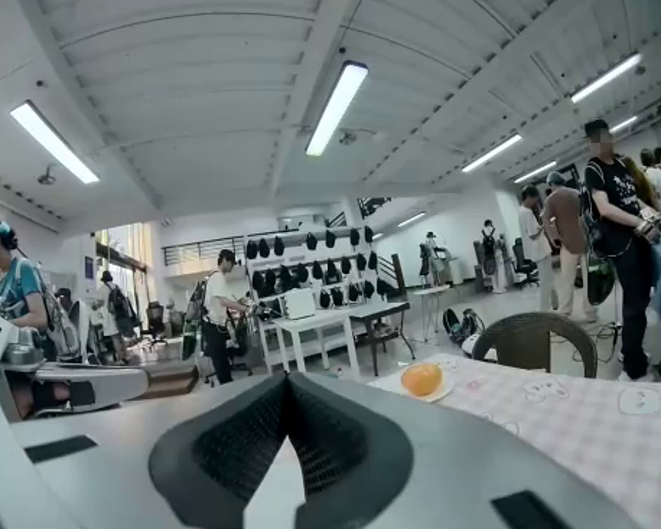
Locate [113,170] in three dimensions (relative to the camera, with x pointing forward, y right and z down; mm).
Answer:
(1732, -2587, -1195)

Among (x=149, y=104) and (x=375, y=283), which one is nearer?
(x=149, y=104)

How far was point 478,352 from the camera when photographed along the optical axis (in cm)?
91.3

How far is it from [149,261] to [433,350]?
19.747ft

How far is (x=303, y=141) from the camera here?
2720 mm

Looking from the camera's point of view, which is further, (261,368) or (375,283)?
(375,283)

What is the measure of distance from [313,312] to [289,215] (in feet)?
12.347

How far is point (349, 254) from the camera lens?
3.441 m

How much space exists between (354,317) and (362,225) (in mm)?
1836

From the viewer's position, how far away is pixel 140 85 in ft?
3.605

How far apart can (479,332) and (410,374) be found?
2642mm

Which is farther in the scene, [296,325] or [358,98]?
[358,98]

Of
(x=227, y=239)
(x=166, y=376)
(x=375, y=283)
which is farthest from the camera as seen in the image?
(x=227, y=239)

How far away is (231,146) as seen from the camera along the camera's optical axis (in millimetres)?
2378

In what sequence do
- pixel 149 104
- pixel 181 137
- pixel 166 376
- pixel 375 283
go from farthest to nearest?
pixel 375 283
pixel 166 376
pixel 181 137
pixel 149 104

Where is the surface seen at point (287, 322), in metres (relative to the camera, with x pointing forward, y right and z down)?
(2.044, -0.401, 0.564)

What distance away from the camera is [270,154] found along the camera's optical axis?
2795mm

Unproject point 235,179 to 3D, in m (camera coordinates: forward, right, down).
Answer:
(3.118, -1.465, -1.380)

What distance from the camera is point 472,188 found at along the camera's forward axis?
196.66 inches

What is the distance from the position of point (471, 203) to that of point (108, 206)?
7511 millimetres

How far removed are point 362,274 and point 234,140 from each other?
8.768ft

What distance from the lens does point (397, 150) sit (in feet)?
11.206

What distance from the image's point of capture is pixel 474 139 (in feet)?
11.328
